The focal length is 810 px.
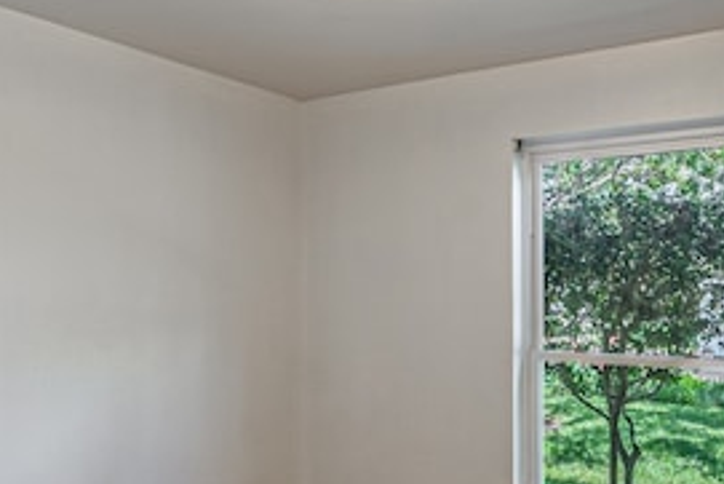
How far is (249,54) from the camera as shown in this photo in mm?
3882

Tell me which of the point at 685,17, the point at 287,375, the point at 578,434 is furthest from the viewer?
the point at 287,375

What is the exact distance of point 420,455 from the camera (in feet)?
13.8

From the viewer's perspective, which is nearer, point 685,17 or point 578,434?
point 685,17

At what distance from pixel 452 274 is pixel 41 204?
76.4 inches

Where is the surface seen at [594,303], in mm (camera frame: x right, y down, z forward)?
(1129, 302, 3828)

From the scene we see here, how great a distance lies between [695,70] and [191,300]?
101 inches

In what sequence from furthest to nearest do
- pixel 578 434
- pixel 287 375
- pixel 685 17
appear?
pixel 287 375
pixel 578 434
pixel 685 17

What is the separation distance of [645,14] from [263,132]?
7.02ft

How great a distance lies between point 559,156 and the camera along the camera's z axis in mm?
3959

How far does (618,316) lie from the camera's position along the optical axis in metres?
3.74

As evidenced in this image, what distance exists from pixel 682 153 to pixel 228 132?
226 centimetres

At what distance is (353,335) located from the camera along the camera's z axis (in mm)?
4502

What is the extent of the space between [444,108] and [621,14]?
46.3 inches

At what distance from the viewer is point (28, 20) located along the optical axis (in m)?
3.41

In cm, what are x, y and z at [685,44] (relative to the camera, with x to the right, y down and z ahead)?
(140, -84, 350)

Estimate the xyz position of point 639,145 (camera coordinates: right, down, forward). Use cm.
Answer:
(129, -44, 372)

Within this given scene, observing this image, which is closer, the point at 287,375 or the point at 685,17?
the point at 685,17

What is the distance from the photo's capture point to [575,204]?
3922 mm

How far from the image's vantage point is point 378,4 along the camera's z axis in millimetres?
3165

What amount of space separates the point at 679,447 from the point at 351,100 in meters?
2.51

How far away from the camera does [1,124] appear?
330cm

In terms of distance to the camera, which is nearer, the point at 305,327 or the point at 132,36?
the point at 132,36
